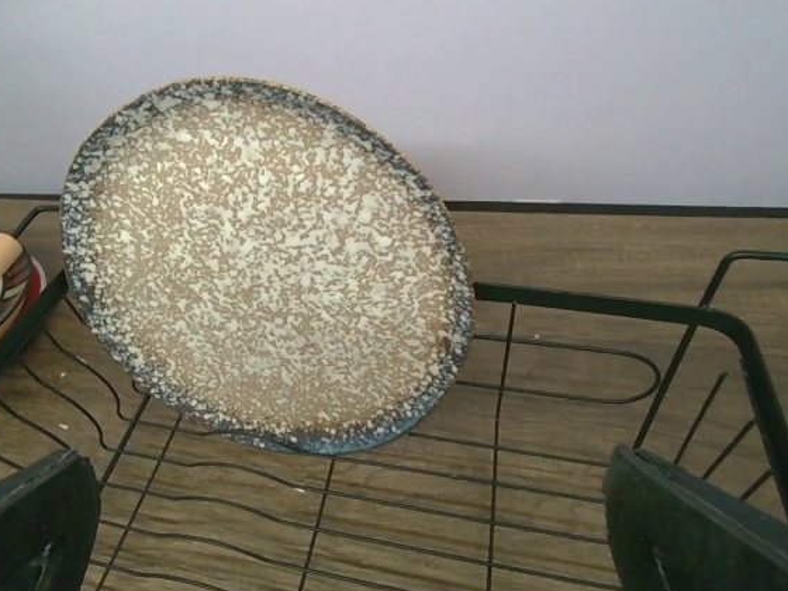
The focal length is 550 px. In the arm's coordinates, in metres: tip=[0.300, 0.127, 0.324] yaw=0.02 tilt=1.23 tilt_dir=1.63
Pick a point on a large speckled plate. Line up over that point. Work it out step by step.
Large speckled plate: pixel (266, 265)
Where the gripper would land: below the image
Offset right in the image ≈ -0.069 m
Offset up in the image ≈ 0.210 m
Image right, in the arm's axes = (cos(yaw), sin(yaw)) = (cos(0.02), sin(0.02)) = (1.000, 0.020)
Image up, in the arm's axes = (-sin(yaw), cos(yaw)) = (-0.020, 1.000)
Move = offset right * image right + offset up * image up = -0.069 * (1.000, 0.020) + 0.210 * (-0.020, 1.000) = (-0.073, 0.209) m
Target = tip + move = (0.300, 0.127) + (-0.073, 0.209) = (0.227, 0.336) m
Length of the move = sqrt((-0.073)^2 + 0.209^2) = 0.221 m
Lined up to begin with (within 0.02 m)? 0.221 >= 0.02, so no
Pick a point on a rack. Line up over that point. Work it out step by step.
Rack: pixel (466, 521)
Where the gripper would land: below the image
Offset right in the image ≈ 0.045 m
Offset up in the image ≈ 0.113 m
Image right, in the arm's axes = (cos(yaw), sin(yaw)) = (cos(0.02), sin(0.02)) = (1.000, 0.020)
Image up, in the arm's axes = (-sin(yaw), cos(yaw)) = (-0.020, 1.000)
Move = offset right * image right + offset up * image up = 0.045 * (1.000, 0.020) + 0.113 * (-0.020, 1.000) = (0.043, 0.114) m
Target = tip + move = (0.300, 0.127) + (0.043, 0.114) = (0.343, 0.241) m
Length of the move = sqrt(0.043^2 + 0.114^2) = 0.122 m
Lined up to begin with (within 0.02 m)? 0.122 >= 0.02, so no
